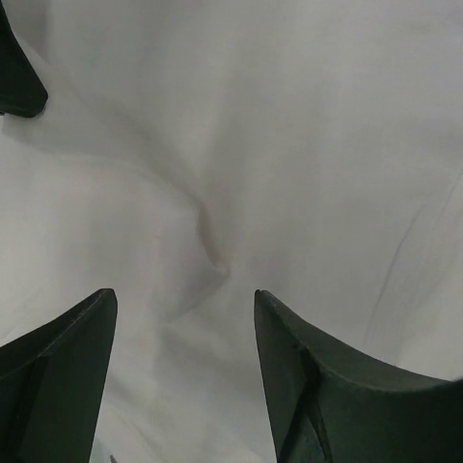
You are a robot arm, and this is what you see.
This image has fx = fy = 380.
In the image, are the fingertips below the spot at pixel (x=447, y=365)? no
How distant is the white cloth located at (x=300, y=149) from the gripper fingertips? 8.4 cm
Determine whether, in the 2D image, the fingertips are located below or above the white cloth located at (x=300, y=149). below
